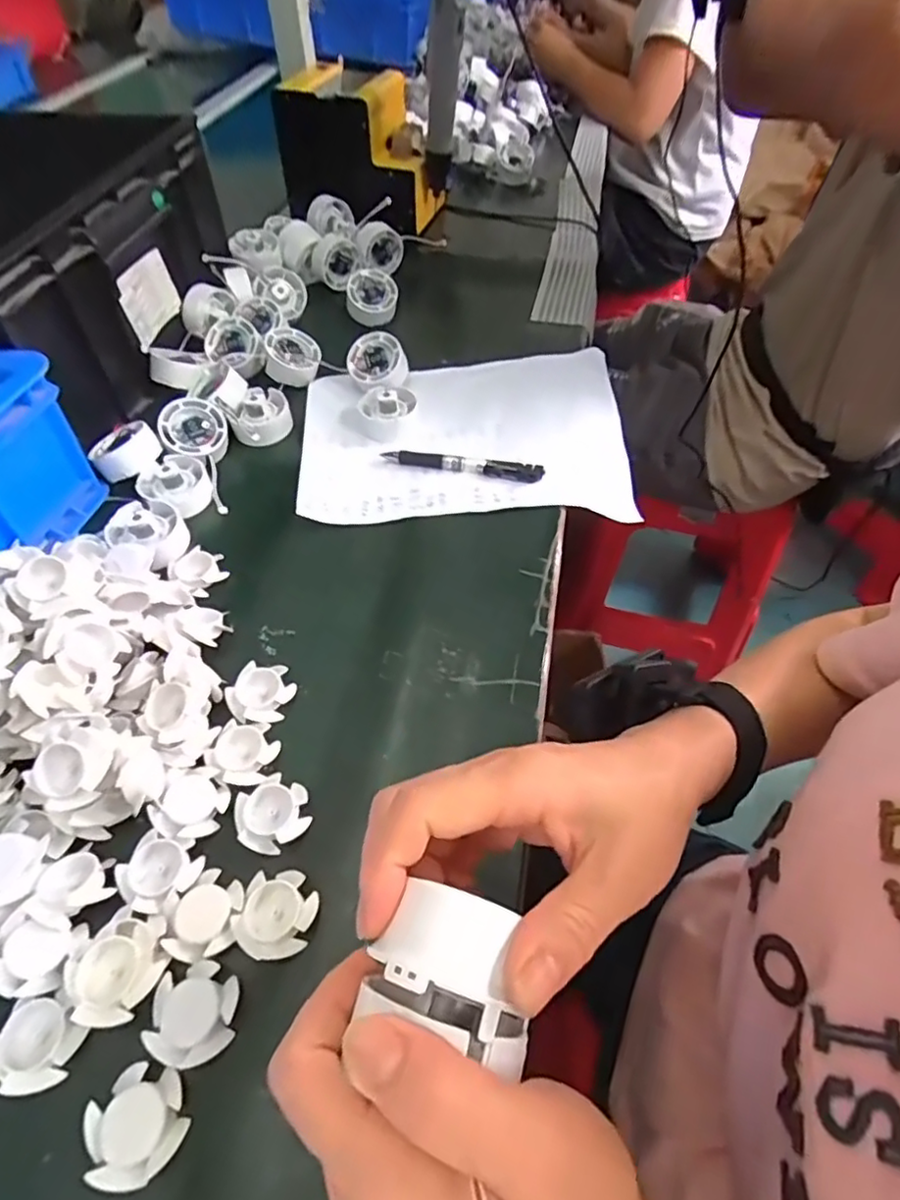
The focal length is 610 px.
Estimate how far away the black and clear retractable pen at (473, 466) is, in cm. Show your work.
Edges: (382, 453), (544, 476)
True span across the view: about 14.0 cm
Span in pixels = sqrt((544 - 382)^2 + (476 - 453)^2) = 164 px
Depth = focal length * true span / span in pixels = 610 * 14.0 / 164 = 52.1 cm
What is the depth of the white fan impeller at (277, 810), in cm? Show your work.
Edges: (273, 775), (273, 856)
True span across the view: about 4.6 cm
Span in pixels = 856 - 775 = 81 px
Depth = focal length * true span / span in pixels = 610 * 4.6 / 81 = 34.6 cm
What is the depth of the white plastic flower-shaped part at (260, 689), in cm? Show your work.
Edges: (224, 692), (296, 692)
True span across the view: about 4.7 cm
Span in pixels = 296 - 224 = 72 px
Depth = focal length * true span / span in pixels = 610 * 4.7 / 72 = 39.8 cm
